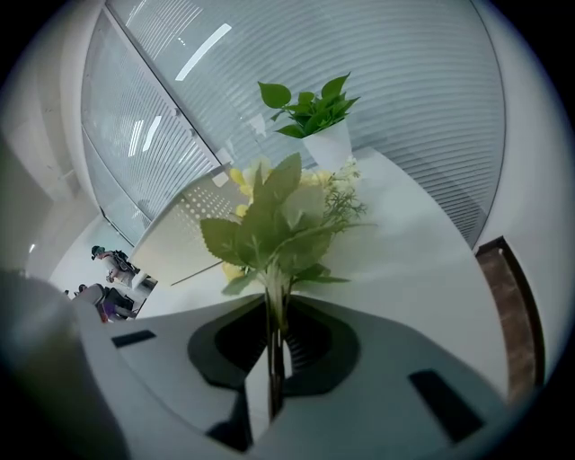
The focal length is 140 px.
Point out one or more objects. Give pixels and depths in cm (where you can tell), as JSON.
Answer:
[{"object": "potted plant", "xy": [314, 121], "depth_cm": 20.9}, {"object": "flowers", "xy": [275, 220]}]

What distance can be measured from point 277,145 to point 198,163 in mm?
342

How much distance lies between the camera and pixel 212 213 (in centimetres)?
20.9

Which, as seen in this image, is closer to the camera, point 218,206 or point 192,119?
point 218,206

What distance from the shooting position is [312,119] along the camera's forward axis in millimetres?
206

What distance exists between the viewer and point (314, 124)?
21.5 centimetres

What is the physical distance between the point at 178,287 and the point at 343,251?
0.40 meters

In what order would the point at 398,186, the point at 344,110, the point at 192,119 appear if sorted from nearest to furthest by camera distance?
1. the point at 398,186
2. the point at 344,110
3. the point at 192,119

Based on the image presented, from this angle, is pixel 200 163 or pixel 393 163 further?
pixel 200 163

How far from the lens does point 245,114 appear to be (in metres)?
0.33

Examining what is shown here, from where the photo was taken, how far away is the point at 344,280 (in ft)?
0.36

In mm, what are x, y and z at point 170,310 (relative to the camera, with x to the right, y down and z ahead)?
(-265, 191, 234)

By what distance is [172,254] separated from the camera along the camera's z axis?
0.23 metres

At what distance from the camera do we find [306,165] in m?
0.41

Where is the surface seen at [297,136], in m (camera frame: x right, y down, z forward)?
(0.031, -0.197, 0.254)

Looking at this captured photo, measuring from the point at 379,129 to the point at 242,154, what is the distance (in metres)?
0.43

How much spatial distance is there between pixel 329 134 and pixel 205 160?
471mm

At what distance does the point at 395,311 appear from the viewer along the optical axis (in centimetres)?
7.5
